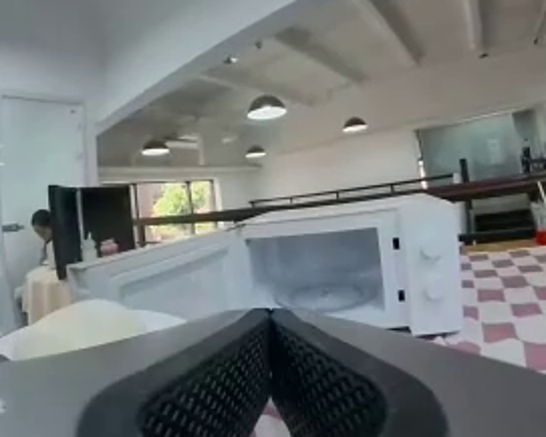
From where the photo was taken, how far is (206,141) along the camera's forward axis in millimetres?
5331

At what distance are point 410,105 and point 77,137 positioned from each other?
17.210 feet

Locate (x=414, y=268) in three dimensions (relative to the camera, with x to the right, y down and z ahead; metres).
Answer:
(0.256, 0.098, 0.538)

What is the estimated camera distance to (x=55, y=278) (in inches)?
54.95

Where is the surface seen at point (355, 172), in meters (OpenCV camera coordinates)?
(1.492, -0.805, 5.333)

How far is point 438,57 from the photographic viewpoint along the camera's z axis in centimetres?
452.9

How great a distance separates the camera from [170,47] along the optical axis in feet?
7.236

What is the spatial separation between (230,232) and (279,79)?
507.6 centimetres

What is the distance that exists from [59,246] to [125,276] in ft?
4.312

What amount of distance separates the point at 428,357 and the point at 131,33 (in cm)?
346.6

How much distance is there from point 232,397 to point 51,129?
365.2 centimetres

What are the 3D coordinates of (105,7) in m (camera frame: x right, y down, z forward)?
(-2.048, -2.442, 2.798)

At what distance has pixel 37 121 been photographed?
8.534ft

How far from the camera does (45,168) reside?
2732 mm

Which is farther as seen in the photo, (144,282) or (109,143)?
(109,143)

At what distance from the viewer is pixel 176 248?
48.9 cm

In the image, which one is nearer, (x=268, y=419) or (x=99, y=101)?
(x=268, y=419)

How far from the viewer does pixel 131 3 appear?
2525 mm

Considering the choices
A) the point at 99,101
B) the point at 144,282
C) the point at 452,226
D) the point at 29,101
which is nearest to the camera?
the point at 144,282

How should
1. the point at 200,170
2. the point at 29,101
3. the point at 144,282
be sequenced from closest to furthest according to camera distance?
the point at 144,282, the point at 29,101, the point at 200,170

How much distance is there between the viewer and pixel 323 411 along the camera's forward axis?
8.7cm

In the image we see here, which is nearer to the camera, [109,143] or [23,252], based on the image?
[23,252]

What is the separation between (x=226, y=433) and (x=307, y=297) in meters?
0.692
